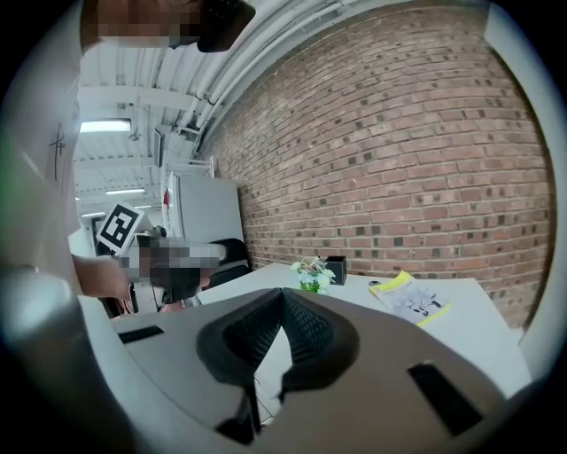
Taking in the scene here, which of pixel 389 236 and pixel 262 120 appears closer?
pixel 389 236

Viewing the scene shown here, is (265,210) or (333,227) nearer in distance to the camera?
(333,227)

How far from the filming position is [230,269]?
32.45 inches

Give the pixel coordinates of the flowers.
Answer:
[313,273]

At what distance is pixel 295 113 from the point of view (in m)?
0.572

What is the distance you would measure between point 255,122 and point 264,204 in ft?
1.860

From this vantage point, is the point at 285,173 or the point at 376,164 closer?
the point at 376,164

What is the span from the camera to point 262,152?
75.8 cm

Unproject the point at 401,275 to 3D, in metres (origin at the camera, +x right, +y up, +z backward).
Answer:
(0.429, -0.184, -0.379)

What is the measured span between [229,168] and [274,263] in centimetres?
85.4

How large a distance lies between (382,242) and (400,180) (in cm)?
23.6

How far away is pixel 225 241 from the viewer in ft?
2.699

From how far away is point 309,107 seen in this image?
0.519 m

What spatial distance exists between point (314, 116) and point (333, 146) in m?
0.191

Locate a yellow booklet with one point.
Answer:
[409, 296]

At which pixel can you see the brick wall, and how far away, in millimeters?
(399,160), 353 millimeters

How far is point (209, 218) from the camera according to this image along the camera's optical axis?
29.43 inches

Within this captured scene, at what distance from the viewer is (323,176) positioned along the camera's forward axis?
54.9 cm

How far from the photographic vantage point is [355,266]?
1.707 feet

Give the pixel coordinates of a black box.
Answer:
(336,270)

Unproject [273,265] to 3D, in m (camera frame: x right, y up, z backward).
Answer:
(-0.069, -0.252, -0.812)
